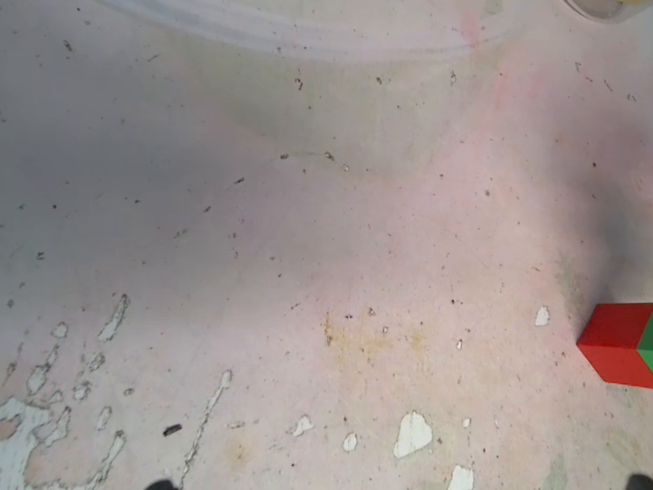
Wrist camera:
Query: Which is nearer to the camera, would you say: point (558, 173) or point (311, 363)?
Result: point (311, 363)
Query: How far away from the viewer does point (203, 428) sit?
Result: approx. 0.191 m
Query: From the camera, how far is point (269, 310)?
Result: approx. 0.204 m
Query: Along the viewing direction, how far away is point (117, 58)?
Result: approx. 0.194 m
Query: Depth estimate for point (274, 420), please.
Result: approx. 0.201 m
Query: Find the distance between point (36, 49) and the camera.
Result: approx. 0.185 m
